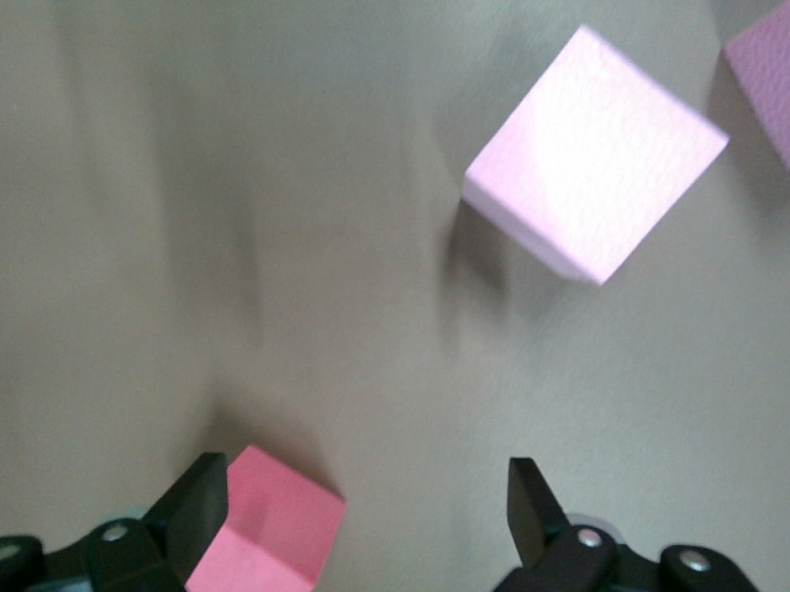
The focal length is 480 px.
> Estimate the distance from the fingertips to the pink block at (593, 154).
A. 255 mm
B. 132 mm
B
